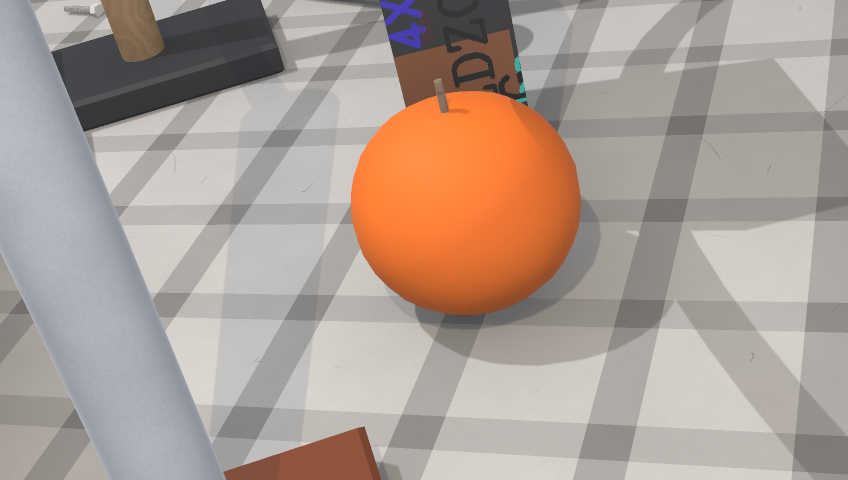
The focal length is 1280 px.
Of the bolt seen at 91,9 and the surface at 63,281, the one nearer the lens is the surface at 63,281.
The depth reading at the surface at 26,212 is 24 centimetres.
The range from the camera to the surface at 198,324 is 43 centimetres.
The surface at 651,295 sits 39 centimetres from the camera.
